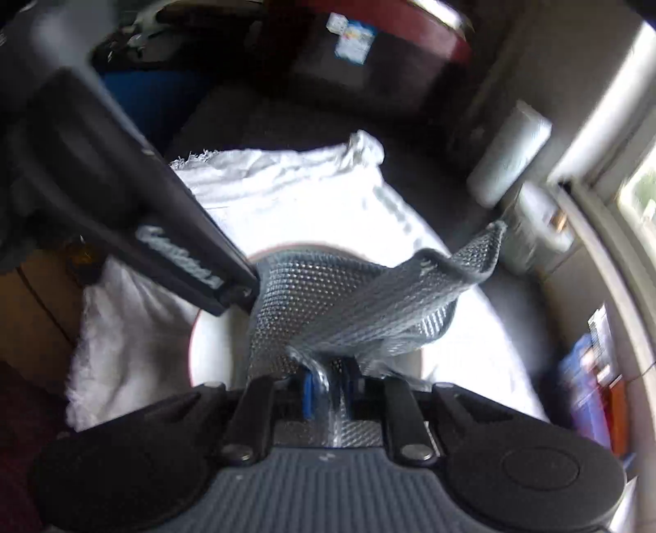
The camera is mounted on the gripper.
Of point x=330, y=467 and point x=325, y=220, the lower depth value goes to point x=330, y=467.
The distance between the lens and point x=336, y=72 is 38.9 centimetres.
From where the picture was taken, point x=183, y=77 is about 49.8 centimetres away.
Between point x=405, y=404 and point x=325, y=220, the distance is 24.3 centimetres.
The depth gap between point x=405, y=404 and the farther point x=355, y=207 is 24.9 centimetres.
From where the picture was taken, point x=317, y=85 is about 41.6 centimetres away.
